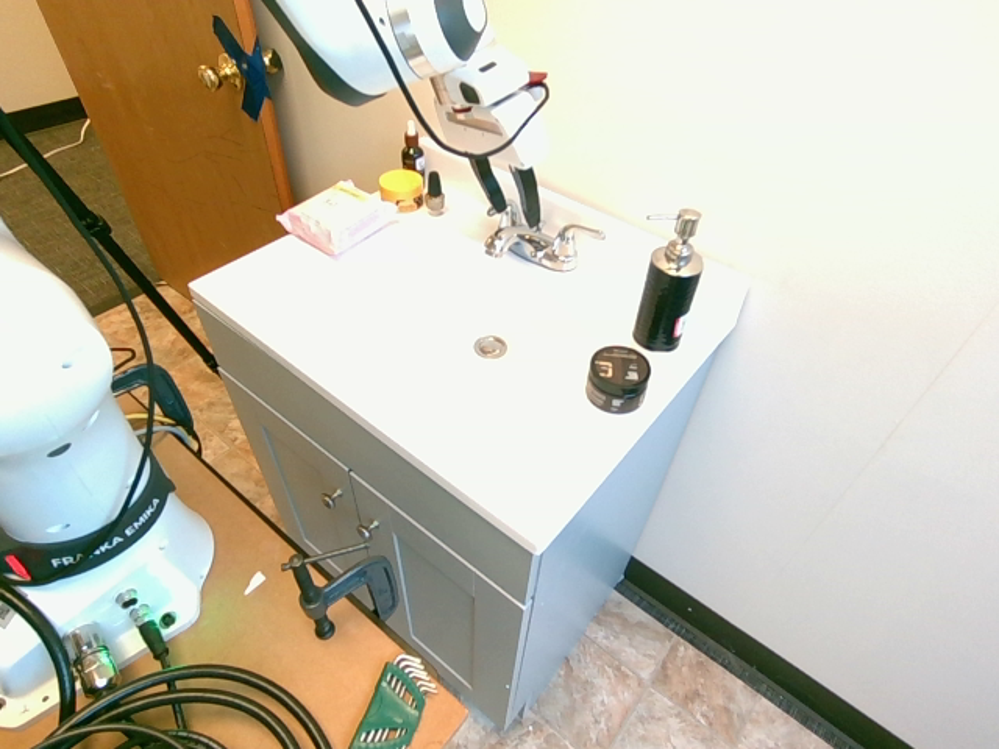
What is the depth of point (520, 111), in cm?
66.8
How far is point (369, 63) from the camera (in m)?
0.601
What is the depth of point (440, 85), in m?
0.698
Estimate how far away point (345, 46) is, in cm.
59.2
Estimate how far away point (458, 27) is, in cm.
57.8
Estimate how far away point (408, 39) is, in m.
0.580
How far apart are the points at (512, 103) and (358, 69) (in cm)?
16.4
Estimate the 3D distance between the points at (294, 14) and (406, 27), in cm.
10.0
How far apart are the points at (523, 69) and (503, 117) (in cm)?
5.6
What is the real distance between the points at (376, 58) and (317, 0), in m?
0.070
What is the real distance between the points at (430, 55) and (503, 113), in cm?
10.2
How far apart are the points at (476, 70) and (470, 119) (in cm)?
8.5
